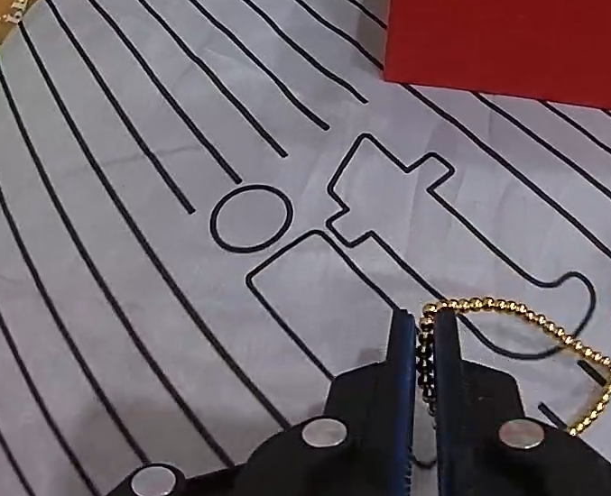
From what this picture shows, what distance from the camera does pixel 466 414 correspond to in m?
0.08

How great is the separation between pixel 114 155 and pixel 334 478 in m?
0.15

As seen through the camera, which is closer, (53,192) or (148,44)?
(53,192)

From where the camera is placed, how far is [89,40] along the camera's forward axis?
223mm

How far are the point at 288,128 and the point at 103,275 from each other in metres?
0.08

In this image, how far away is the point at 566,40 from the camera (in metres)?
0.17

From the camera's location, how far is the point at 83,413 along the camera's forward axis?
14.8 centimetres

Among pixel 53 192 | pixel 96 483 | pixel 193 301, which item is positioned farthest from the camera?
pixel 53 192

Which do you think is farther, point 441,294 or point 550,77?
point 550,77

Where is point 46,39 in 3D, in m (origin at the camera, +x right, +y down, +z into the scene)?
(-0.125, -0.090, 0.225)

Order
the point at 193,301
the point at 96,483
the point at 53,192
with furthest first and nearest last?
the point at 53,192
the point at 193,301
the point at 96,483

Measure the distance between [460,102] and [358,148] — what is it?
1.75 inches

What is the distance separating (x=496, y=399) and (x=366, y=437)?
0.02 metres

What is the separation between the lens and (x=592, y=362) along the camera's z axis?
145mm

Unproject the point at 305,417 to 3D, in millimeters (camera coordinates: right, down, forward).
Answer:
(-1, 46, 146)

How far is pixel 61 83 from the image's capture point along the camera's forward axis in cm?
21.0

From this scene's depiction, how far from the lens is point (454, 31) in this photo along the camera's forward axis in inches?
6.88

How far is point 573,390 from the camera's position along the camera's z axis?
142mm

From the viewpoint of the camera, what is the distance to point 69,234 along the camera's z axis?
0.18 m

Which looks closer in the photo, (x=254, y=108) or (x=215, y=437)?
(x=215, y=437)

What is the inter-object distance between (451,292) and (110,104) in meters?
0.14

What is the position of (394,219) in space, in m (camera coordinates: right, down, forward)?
(0.028, -0.009, 0.173)

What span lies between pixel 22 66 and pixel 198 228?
4.96 inches
